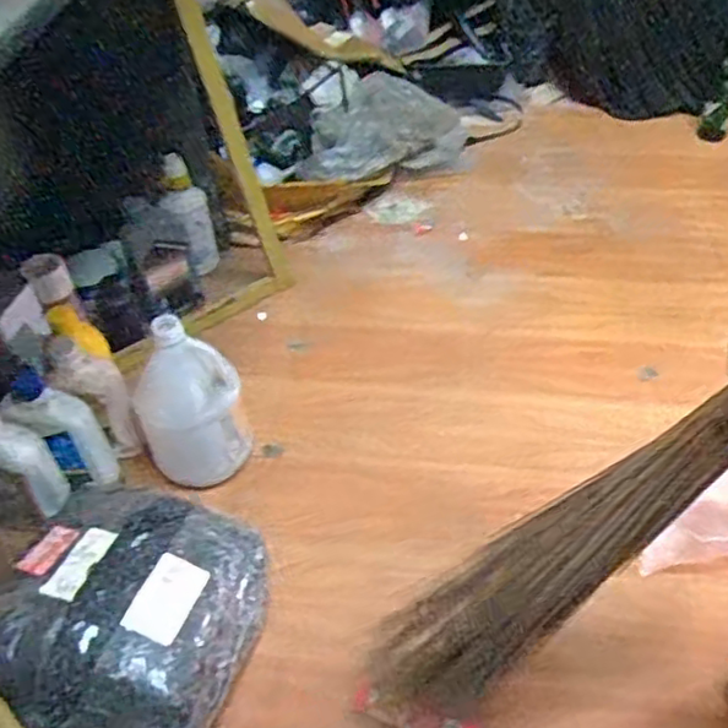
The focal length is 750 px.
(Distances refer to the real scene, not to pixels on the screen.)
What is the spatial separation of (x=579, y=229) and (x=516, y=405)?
452 millimetres

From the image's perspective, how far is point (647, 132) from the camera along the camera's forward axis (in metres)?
1.701

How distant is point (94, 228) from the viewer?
1.151 metres

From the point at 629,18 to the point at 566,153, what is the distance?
347 mm

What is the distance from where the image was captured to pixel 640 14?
1.659 meters

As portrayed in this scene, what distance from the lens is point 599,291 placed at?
1.349m

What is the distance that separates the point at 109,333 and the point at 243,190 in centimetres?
37.1

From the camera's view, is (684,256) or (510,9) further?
(510,9)

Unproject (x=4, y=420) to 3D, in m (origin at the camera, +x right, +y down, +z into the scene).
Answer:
(-0.439, 0.070, 0.917)

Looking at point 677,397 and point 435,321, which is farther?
point 435,321

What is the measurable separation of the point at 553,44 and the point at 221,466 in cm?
130.2

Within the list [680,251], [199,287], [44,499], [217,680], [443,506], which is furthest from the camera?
[680,251]

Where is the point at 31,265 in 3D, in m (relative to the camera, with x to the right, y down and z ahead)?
(-0.463, -0.137, 1.046)

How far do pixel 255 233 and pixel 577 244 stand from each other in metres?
0.612

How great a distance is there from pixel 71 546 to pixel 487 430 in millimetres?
621

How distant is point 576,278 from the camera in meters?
1.370

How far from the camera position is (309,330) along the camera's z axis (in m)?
1.283

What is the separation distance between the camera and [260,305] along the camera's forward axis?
1.319 metres

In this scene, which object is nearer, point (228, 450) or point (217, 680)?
point (217, 680)

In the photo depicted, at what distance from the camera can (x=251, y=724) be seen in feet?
2.883

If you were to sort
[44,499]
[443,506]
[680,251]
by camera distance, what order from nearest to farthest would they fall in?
[44,499] < [443,506] < [680,251]

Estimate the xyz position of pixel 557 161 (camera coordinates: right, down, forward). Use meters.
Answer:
(0.416, -0.438, 1.621)

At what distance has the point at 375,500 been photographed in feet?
3.583
